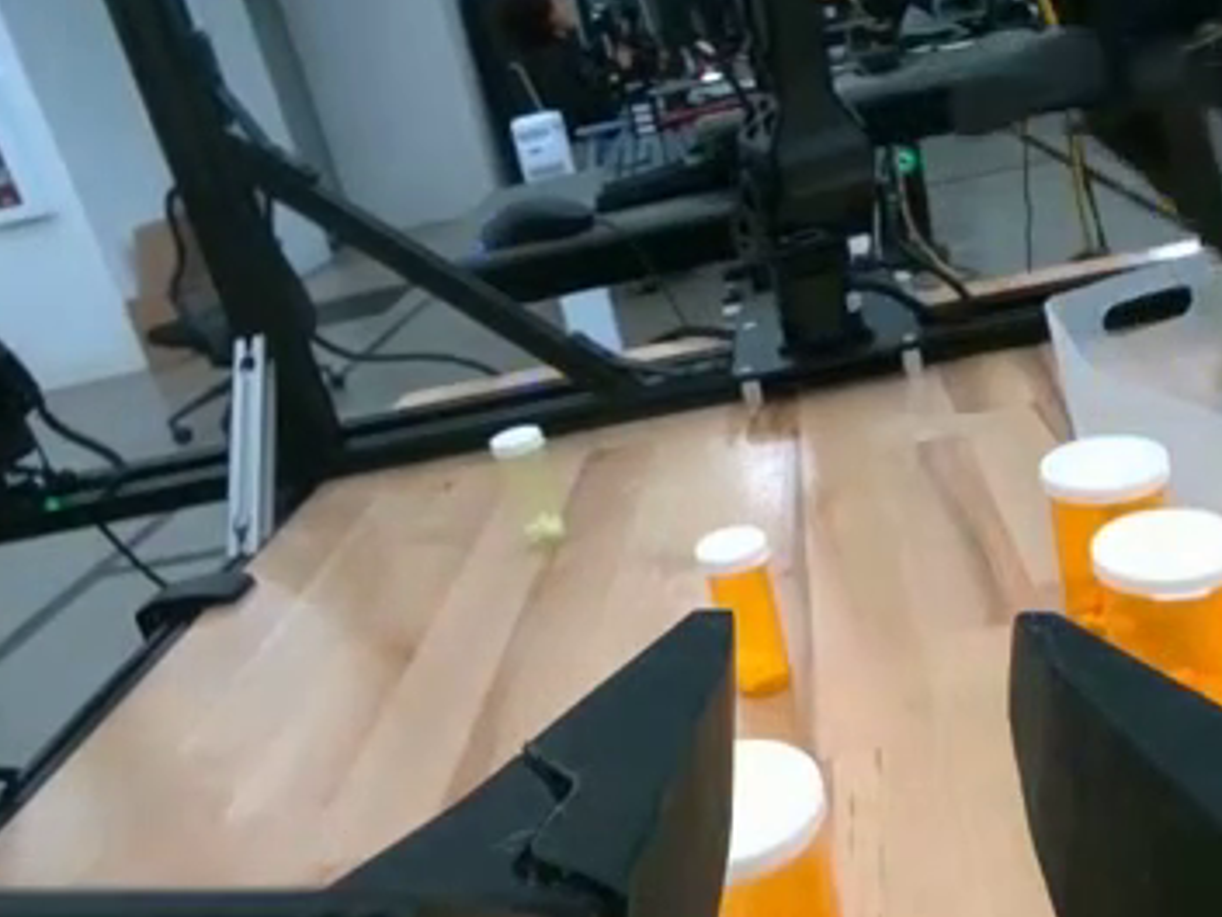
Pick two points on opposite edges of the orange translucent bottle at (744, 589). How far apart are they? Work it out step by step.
True span: about 6.7 cm
Opposite edges: (724, 528), (777, 690)
Span in the image = sqrt((777 - 724)^2 + (690 - 528)^2) = 170 px
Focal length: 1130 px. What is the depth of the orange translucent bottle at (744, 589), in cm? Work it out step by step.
Distance = focal length * true span / span in the image = 1130 * 6.7 / 170 = 44.5 cm
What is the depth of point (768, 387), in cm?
74.3
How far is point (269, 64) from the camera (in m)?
4.404
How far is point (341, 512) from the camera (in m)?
0.707
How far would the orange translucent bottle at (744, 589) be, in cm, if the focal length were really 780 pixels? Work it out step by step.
Distance = focal length * true span / span in the image = 780 * 6.7 / 170 = 30.7 cm
